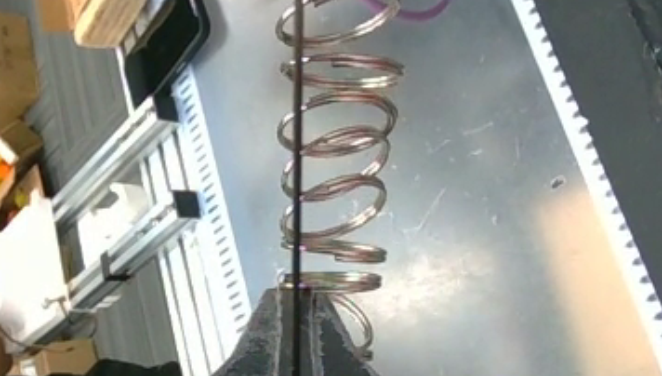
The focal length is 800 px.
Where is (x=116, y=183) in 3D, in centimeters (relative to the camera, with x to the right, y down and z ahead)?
(-23.9, -0.5, 88.3)

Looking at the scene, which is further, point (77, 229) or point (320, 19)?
point (77, 229)

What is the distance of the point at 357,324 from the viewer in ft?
2.04

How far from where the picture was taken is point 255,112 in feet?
2.40

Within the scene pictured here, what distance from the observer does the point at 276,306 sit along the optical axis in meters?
0.14

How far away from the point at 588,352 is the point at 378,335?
172 mm

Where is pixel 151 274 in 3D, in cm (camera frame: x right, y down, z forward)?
(-19.5, 9.4, 86.2)

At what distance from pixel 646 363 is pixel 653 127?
0.444 feet

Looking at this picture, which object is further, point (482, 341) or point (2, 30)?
point (2, 30)

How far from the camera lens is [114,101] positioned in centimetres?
250.3

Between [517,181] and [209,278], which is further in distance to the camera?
[209,278]

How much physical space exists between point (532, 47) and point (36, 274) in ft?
2.15

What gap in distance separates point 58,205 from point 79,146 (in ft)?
5.92

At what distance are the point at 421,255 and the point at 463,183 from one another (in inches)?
2.49

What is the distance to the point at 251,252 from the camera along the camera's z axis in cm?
72.2

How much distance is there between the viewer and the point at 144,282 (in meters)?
0.87

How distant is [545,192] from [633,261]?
71 mm

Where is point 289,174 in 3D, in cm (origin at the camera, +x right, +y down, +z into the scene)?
(-3.6, -1.1, 68.9)

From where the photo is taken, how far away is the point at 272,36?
28.32 inches

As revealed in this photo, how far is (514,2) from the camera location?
21.20 inches

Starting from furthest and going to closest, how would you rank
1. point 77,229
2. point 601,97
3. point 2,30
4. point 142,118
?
point 2,30 > point 77,229 > point 142,118 > point 601,97

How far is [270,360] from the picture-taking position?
10.7cm

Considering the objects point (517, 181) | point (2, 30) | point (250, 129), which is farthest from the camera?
point (2, 30)
